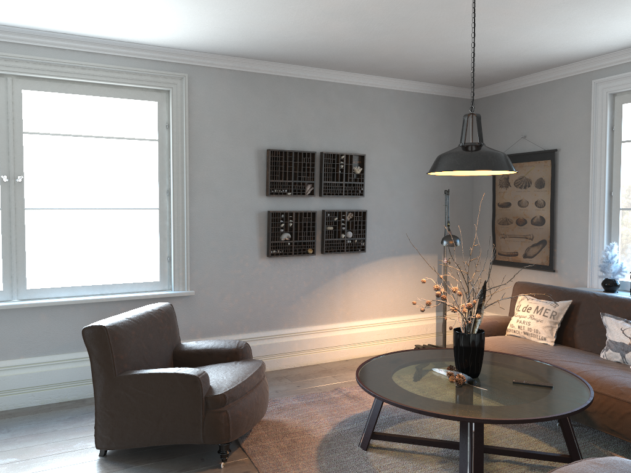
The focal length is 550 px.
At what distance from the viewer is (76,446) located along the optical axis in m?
3.35

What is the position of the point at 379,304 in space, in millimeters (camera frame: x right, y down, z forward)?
(647, 720, 5489)

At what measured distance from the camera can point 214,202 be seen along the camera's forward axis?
4655 mm

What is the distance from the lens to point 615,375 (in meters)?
3.35

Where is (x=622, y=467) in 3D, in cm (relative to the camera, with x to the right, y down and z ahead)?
(121, 93, 216)

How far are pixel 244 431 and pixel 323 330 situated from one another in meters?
2.08

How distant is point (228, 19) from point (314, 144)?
1.63 m

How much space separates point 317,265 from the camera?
5139 millimetres

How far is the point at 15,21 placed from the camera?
374cm

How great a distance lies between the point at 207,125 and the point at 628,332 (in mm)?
3504

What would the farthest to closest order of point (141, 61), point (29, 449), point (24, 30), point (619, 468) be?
point (141, 61) → point (24, 30) → point (29, 449) → point (619, 468)

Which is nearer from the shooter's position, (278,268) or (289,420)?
(289,420)

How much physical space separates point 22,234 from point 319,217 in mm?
2464

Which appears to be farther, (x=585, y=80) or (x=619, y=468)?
(x=585, y=80)

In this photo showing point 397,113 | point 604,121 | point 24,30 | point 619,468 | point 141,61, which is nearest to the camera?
point 619,468

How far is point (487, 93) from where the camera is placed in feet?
18.9

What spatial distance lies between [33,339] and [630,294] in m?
4.59

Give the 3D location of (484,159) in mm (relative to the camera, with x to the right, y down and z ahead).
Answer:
(896, -391, 2894)

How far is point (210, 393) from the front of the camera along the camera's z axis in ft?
9.99

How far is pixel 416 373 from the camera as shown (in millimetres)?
3235

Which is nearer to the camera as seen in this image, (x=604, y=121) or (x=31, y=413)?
(x=31, y=413)

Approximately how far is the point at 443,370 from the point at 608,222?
242 centimetres

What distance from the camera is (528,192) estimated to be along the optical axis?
5294 mm
